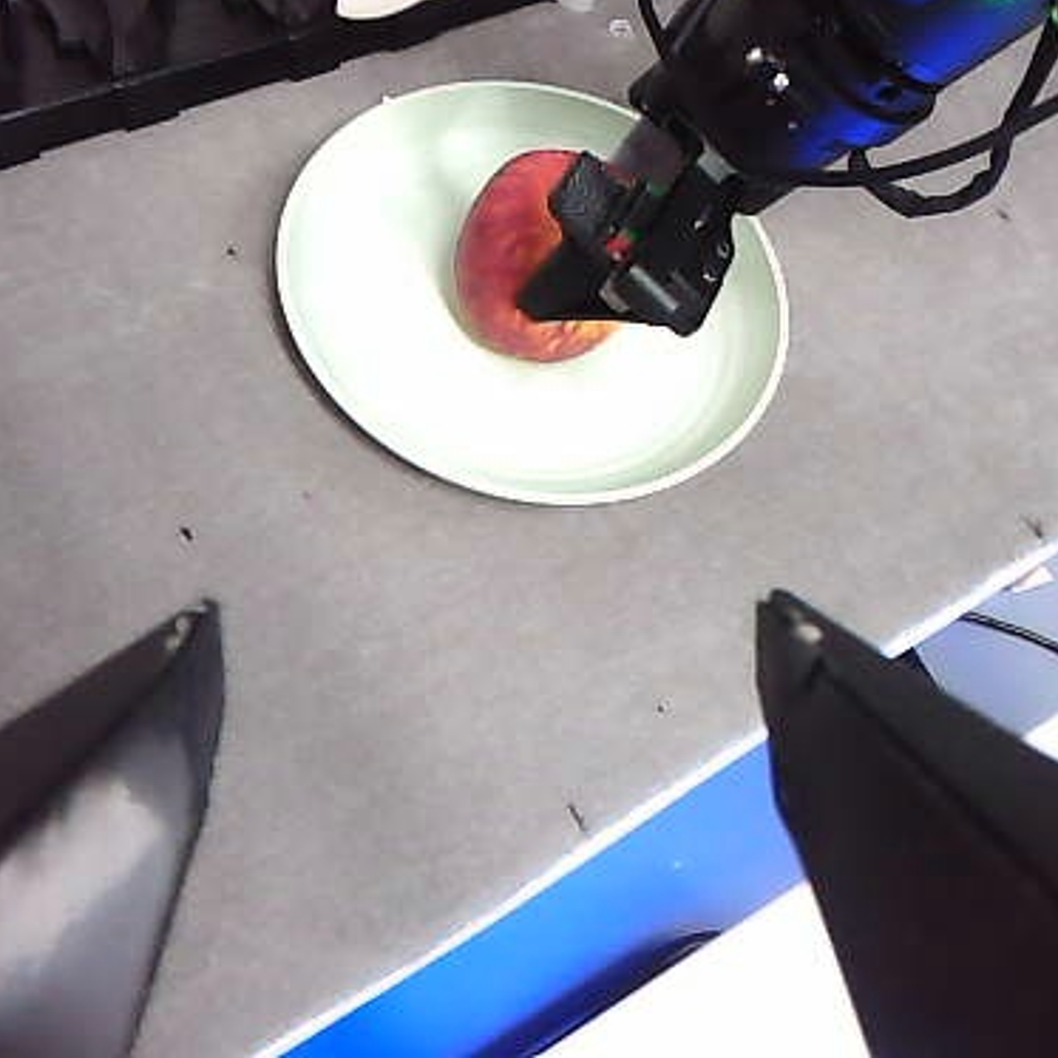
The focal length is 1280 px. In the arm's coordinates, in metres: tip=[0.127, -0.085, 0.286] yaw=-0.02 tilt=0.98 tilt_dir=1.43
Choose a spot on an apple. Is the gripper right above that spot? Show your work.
Apple: pixel (506, 242)
Going straight down, the gripper lands at: (323, 1049)
Error right in the picture: about 0.044 m
Error up in the picture: about 0.251 m
Picture right, in the arm's axes = (cos(yaw), sin(yaw)) = (cos(-0.02), sin(-0.02)) = (1.000, -0.020)
Picture up, in the arm's axes = (-sin(yaw), cos(yaw)) = (0.020, 1.000)
Move = error right * picture right + error up * picture up = 0.044 * (1.000, -0.020) + 0.251 * (0.020, 1.000) = (0.049, 0.250) m
Target = tip + move = (0.127, -0.085) + (0.049, 0.250) = (0.176, 0.165) m
Length of the move = sqrt(0.049^2 + 0.250^2) = 0.255 m
Lined up (within 0.02 m)? 0.255 >= 0.02, so no
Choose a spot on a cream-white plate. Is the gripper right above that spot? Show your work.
Cream-white plate: pixel (625, 421)
Going straight down, the gripper lands at: (323, 1049)
Error right in the picture: about 0.098 m
Error up in the picture: about 0.212 m
Picture right, in the arm's axes = (cos(yaw), sin(yaw)) = (cos(-0.02), sin(-0.02)) = (1.000, -0.020)
Picture up, in the arm's axes = (-sin(yaw), cos(yaw)) = (0.020, 1.000)
Move = error right * picture right + error up * picture up = 0.098 * (1.000, -0.020) + 0.212 * (0.020, 1.000) = (0.102, 0.210) m
Target = tip + move = (0.127, -0.085) + (0.102, 0.210) = (0.229, 0.125) m
Length of the move = sqrt(0.102^2 + 0.210^2) = 0.233 m
Lined up (within 0.02 m)? 0.233 >= 0.02, so no
